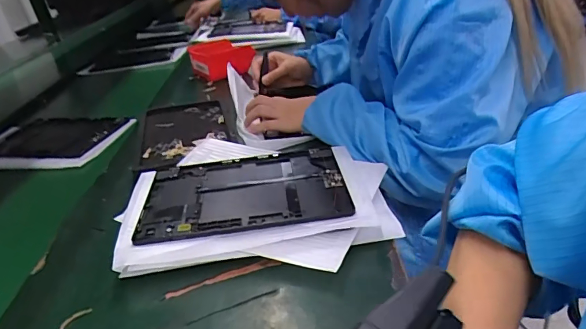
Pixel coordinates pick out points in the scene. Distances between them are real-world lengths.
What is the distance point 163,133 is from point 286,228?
0.36 metres

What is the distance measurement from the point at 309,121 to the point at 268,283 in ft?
0.94

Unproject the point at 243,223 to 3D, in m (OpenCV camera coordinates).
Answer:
(-0.053, 0.062, 0.457)

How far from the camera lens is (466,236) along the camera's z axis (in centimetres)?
31.6

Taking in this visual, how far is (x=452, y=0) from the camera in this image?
48.4cm

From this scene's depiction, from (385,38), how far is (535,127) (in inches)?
11.73

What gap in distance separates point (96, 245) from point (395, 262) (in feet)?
1.08

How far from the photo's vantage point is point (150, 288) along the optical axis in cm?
41.9

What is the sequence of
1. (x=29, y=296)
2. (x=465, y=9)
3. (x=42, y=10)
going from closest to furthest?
(x=29, y=296)
(x=465, y=9)
(x=42, y=10)

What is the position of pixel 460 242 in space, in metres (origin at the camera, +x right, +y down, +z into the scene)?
(0.124, 0.058, 0.318)

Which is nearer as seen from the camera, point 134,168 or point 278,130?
point 134,168

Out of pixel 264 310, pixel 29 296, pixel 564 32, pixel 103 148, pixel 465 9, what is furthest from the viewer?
pixel 103 148

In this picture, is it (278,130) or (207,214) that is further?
(278,130)

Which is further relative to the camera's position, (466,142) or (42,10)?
(42,10)

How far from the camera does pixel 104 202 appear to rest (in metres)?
0.56

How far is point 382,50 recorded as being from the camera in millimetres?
578

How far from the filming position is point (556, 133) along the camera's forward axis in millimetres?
270

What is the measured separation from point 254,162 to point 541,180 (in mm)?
371

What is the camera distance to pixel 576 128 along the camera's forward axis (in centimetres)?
25.4

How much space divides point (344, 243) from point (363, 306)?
0.208 ft

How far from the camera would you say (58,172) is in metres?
0.67

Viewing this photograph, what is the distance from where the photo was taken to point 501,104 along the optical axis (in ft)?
1.70

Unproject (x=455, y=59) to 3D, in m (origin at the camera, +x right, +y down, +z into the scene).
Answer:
(0.190, -0.123, 0.502)
